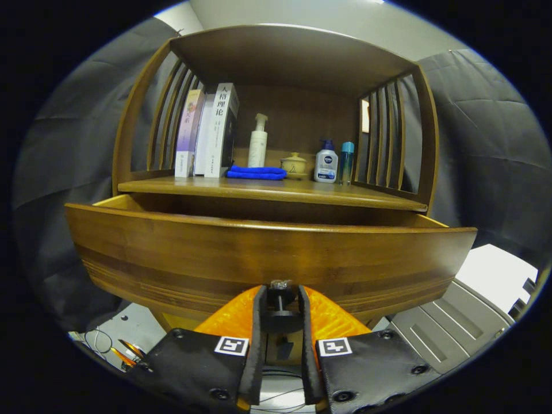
Is the table located at (271, 191) more in the foreground than the small dark knob located at (280, 288)?
=> no
Is the point at (366, 315) more in the foreground than the point at (304, 176)?
=> yes
Is the point at (422, 294) more in the foreground than the point at (372, 205)?
=> yes
Is the point at (306, 98) more in the foreground than the point at (401, 264)?
=> no
